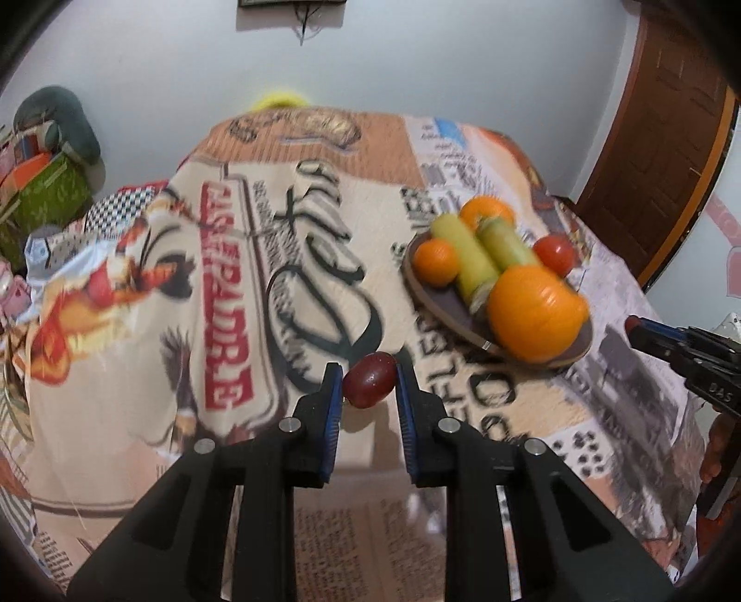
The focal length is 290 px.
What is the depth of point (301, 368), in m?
0.171
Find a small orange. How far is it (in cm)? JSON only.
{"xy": [436, 264], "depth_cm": 21.2}
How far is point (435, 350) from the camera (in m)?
0.195
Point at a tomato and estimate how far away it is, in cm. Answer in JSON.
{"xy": [554, 249], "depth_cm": 24.8}
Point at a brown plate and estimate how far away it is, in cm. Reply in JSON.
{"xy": [443, 304], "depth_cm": 20.8}
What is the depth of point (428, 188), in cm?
37.1
